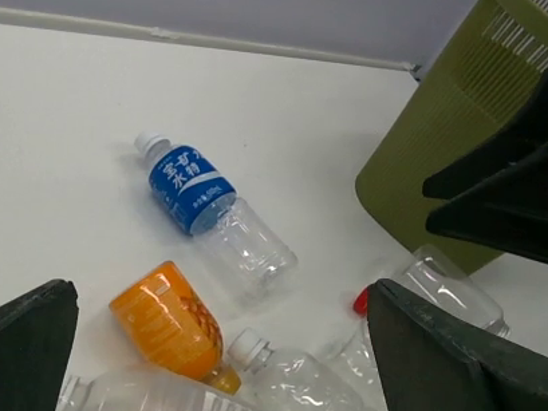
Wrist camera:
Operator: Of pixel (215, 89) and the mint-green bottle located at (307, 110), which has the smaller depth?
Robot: I don't see any mint-green bottle in this image.
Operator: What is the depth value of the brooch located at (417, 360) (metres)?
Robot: I can't answer that: there isn't a brooch in the photo.
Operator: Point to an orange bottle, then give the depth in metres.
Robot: (170, 320), 0.385m
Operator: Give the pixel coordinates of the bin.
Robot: (466, 126)
